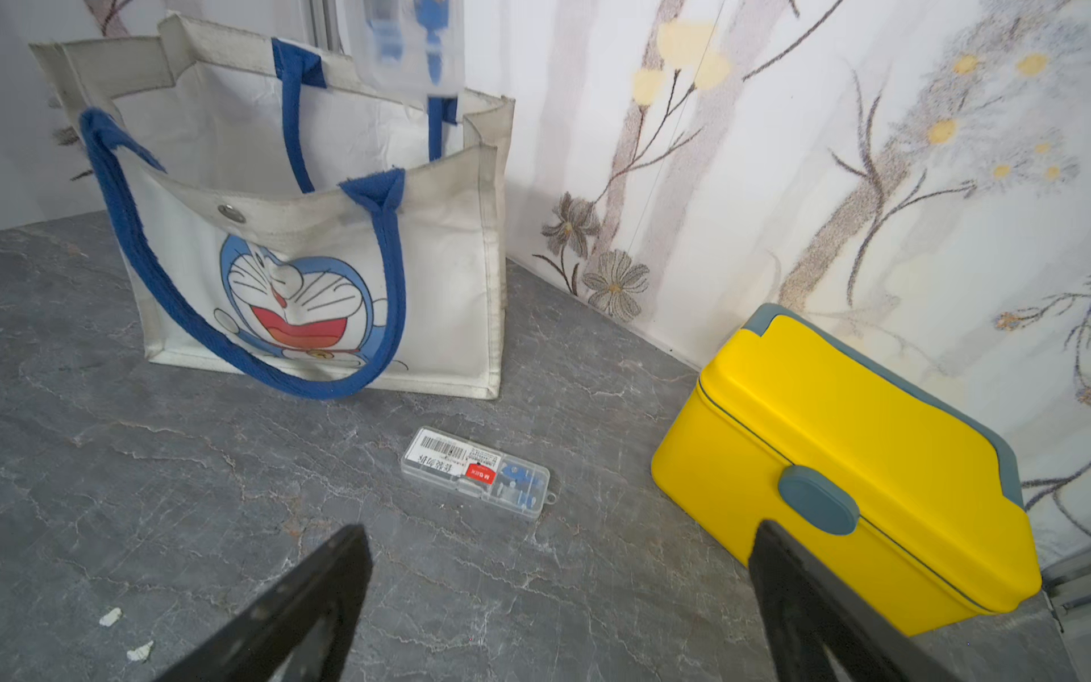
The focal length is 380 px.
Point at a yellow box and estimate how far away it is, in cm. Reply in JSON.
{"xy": [804, 424], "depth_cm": 26.0}
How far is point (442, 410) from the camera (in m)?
0.387
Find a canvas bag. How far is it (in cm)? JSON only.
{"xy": [331, 290], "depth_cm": 26.8}
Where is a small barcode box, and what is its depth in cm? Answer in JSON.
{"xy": [445, 460], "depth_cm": 32.8}
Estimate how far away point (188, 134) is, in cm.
30.3
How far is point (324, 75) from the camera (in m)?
0.359
